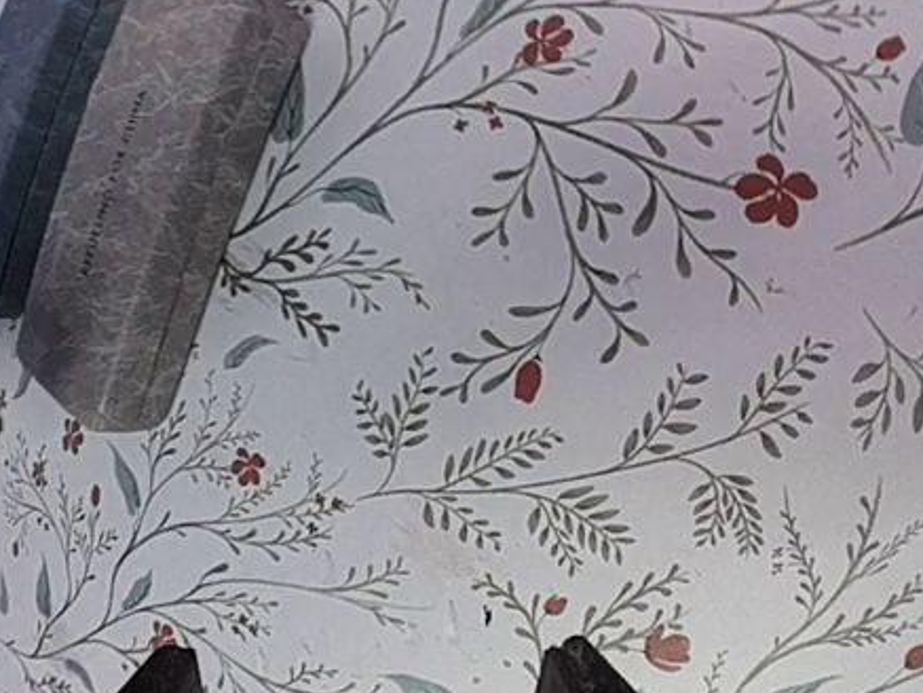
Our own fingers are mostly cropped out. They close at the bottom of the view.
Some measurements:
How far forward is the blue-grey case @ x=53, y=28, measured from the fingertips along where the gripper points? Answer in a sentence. The fingertips would come level with the blue-grey case @ x=53, y=28 after a forward move of 0.234 metres.
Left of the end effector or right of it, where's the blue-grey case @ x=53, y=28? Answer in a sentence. To grasp the blue-grey case @ x=53, y=28, the jaws have to slide left.
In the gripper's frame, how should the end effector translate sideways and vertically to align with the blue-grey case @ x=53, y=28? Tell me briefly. Shift 0.131 metres to the left and 0.079 metres up.
